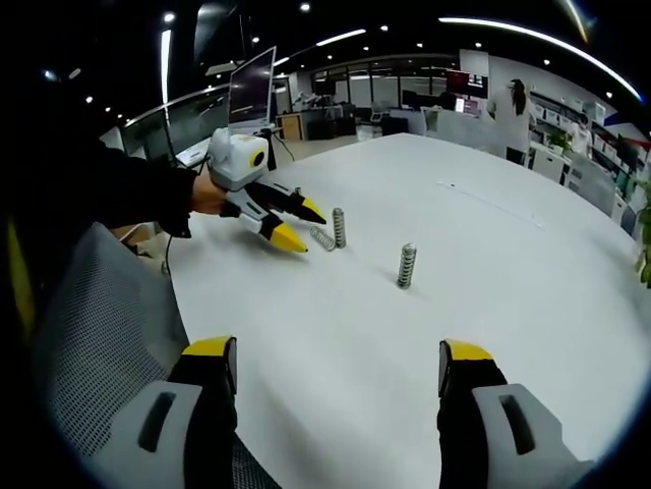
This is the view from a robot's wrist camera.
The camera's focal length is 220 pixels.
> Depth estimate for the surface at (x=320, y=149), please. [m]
3.86 m
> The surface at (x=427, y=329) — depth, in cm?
20 cm
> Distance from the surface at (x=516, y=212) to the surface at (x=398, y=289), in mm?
374 mm
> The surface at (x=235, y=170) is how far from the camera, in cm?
24 cm
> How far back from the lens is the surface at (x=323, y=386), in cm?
16 cm
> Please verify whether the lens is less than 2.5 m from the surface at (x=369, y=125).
no
